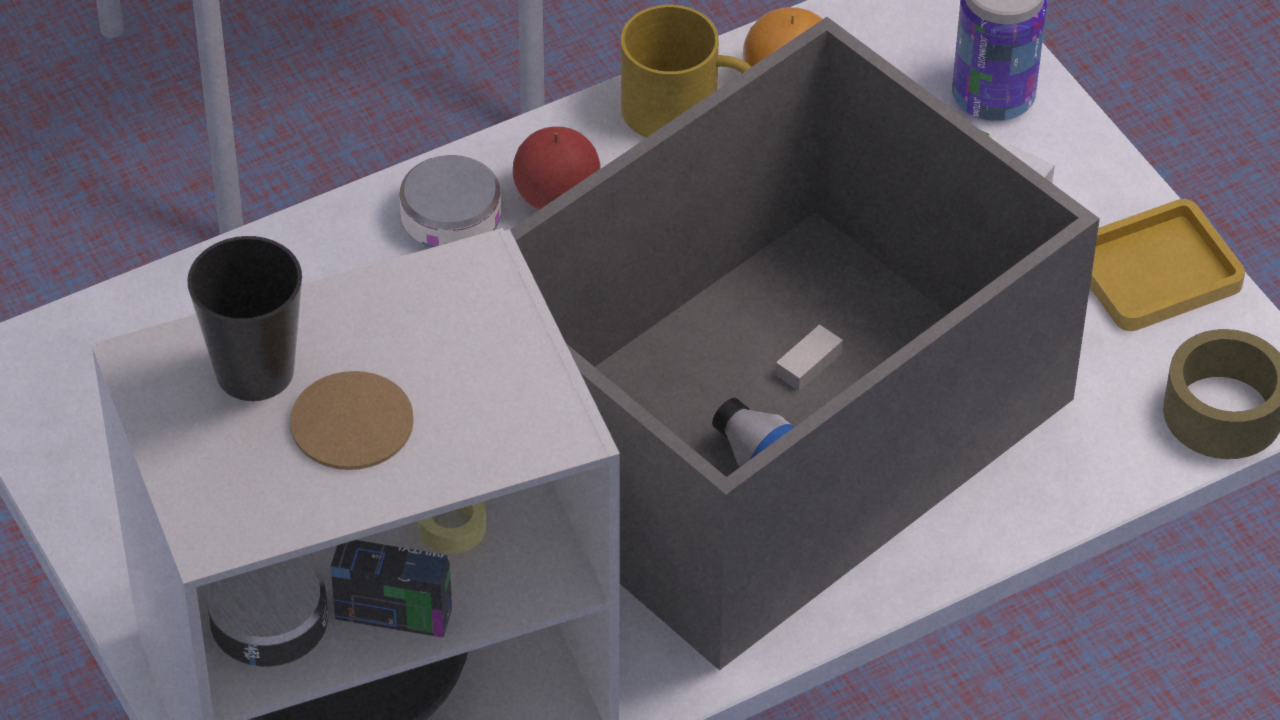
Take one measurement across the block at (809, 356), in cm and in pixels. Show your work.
Real size ≈ 5.9 cm
Opposite edges: (783, 380), (834, 335)
Apparent size = √((834 − 783)² + (380 − 335)²) = 68 px
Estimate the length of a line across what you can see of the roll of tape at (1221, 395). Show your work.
Real size ≈ 10.8 cm
Opposite edges: (1221, 329), (1221, 458)
Apparent size = 458 − 329 = 129 px
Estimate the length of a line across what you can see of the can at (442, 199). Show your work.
Real size ≈ 8.6 cm
Opposite edges: (401, 211), (498, 184)
Apparent size = √((498 − 401)² + (211 − 184)²) = 101 px
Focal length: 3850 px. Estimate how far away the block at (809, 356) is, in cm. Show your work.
Distance from the camera = focal length × real size / apparent size = 3850 × 5.9 / 68 = 334.0 cm
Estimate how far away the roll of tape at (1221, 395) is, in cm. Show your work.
Distance from the camera = focal length × real size / apparent size = 3850 × 10.8 / 129 = 322.3 cm
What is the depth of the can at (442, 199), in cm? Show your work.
Distance from the camera = focal length × real size / apparent size = 3850 × 8.6 / 101 = 327.8 cm
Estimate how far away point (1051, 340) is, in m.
3.046
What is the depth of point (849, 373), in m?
3.158
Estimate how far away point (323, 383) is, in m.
2.699
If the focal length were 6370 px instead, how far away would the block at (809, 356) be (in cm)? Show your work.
Distance from the camera = focal length × real size / apparent size = 6370 × 5.9 / 68 = 552.7 cm
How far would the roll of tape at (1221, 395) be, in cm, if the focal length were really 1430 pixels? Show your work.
Distance from the camera = focal length × real size / apparent size = 1430 × 10.8 / 129 = 119.7 cm
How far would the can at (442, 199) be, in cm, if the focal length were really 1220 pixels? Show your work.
Distance from the camera = focal length × real size / apparent size = 1220 × 8.6 / 101 = 103.9 cm
